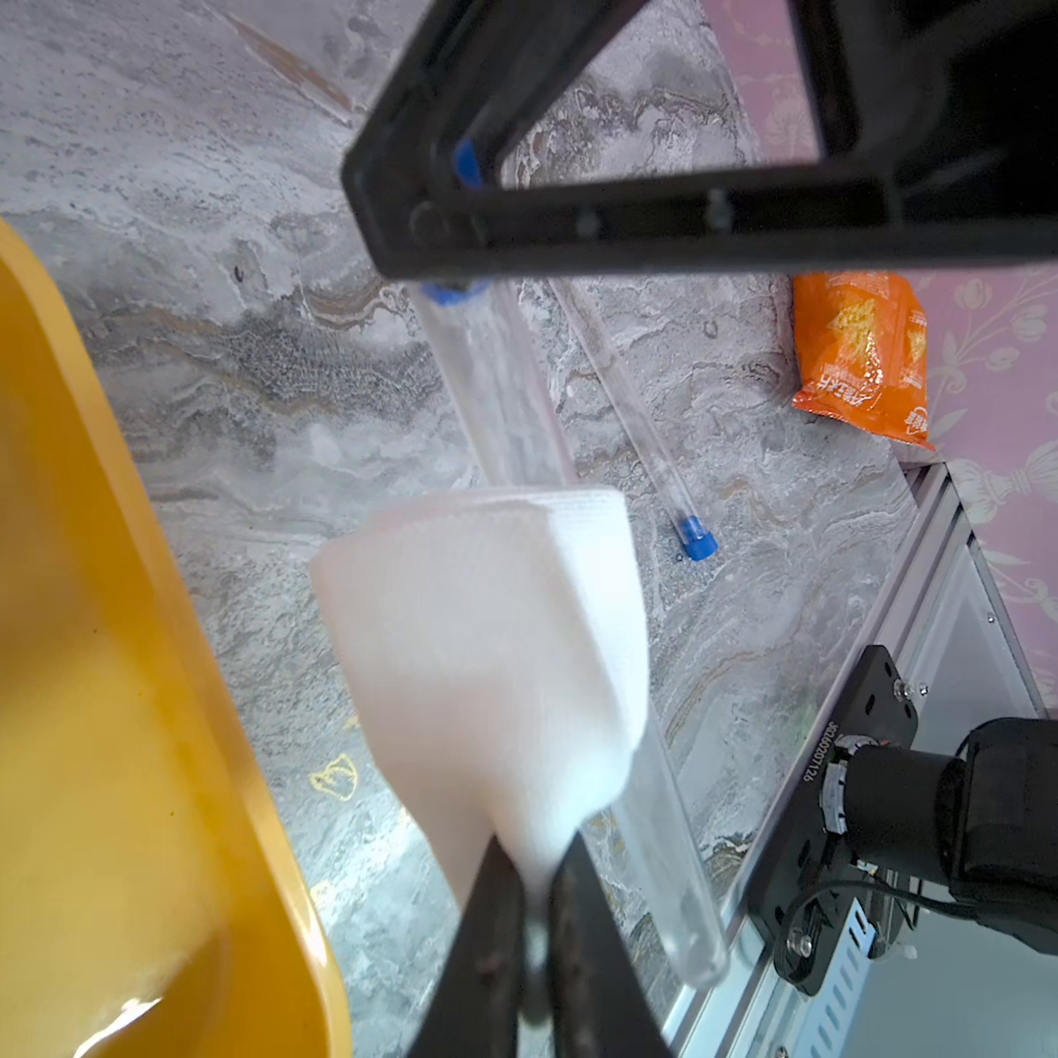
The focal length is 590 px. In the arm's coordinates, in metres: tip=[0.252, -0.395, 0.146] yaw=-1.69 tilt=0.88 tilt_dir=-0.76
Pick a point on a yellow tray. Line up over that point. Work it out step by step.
Yellow tray: pixel (0, 868)
Spot straight below the gripper: (308, 747)
Gap right in the image ~ -0.076 m
Gap up in the image ~ -0.020 m
Image right, in the arm's axes = (cos(yaw), sin(yaw)) = (cos(-1.69), sin(-1.69)) = (-0.119, -0.993)
Image up, in the arm's axes = (-sin(yaw), cos(yaw)) = (0.993, -0.119)
Move = gap right * image right + gap up * image up = -0.076 * (-0.119, -0.993) + (-0.020) * (0.993, -0.119) = (-0.011, 0.078) m
Goal = tip + move = (0.252, -0.395) + (-0.011, 0.078) = (0.241, -0.317) m
Length of the move = sqrt((-0.011)**2 + 0.078**2) = 0.079 m
Lined up before moving (within 0.02 m)? 0.079 >= 0.02, so no
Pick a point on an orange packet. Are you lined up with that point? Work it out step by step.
Orange packet: pixel (858, 314)
Spot straight below the gripper: (308, 747)
Gap right in the image ~ 0.309 m
Gap up in the image ~ 0.222 m
Image right, in the arm's axes = (cos(yaw), sin(yaw)) = (cos(-1.69), sin(-1.69)) = (-0.119, -0.993)
Image up, in the arm's axes = (-sin(yaw), cos(yaw)) = (0.993, -0.119)
Move = gap right * image right + gap up * image up = 0.309 * (-0.119, -0.993) + 0.222 * (0.993, -0.119) = (0.184, -0.333) m
Goal = tip + move = (0.252, -0.395) + (0.184, -0.333) = (0.436, -0.728) m
Length of the move = sqrt(0.184**2 + (-0.333)**2) = 0.380 m
Lined up (within 0.02 m)? 0.380 >= 0.02, so no
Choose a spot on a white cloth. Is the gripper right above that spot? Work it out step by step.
White cloth: pixel (458, 707)
Spot straight below the gripper: (308, 747)
Gap right in the image ~ -0.017 m, ignoring height (the point only appears right of the landing spot because of the viewpoint)
Gap up in the image ~ 0.023 m
Image right, in the arm's axes = (cos(yaw), sin(yaw)) = (cos(-1.69), sin(-1.69)) = (-0.119, -0.993)
Image up, in the arm's axes = (-sin(yaw), cos(yaw)) = (0.993, -0.119)
Move = gap right * image right + gap up * image up = -0.017 * (-0.119, -0.993) + 0.023 * (0.993, -0.119) = (0.025, 0.014) m
Goal = tip + move = (0.252, -0.395) + (0.025, 0.014) = (0.277, -0.381) m
Length of the move = sqrt(0.025**2 + 0.014**2) = 0.029 m
Lined up (within 0.02 m)? 0.029 >= 0.02, so no
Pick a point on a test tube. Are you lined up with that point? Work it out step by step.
Test tube: pixel (699, 545)
Spot straight below the gripper: (308, 747)
Gap right in the image ~ 0.189 m
Gap up in the image ~ 0.079 m
Image right, in the arm's axes = (cos(yaw), sin(yaw)) = (cos(-1.69), sin(-1.69)) = (-0.119, -0.993)
Image up, in the arm's axes = (-sin(yaw), cos(yaw)) = (0.993, -0.119)
Move = gap right * image right + gap up * image up = 0.189 * (-0.119, -0.993) + 0.079 * (0.993, -0.119) = (0.056, -0.197) m
Goal = tip + move = (0.252, -0.395) + (0.056, -0.197) = (0.308, -0.592) m
Length of the move = sqrt(0.056**2 + (-0.197)**2) = 0.205 m
Lined up (within 0.02 m)? 0.205 >= 0.02, so no
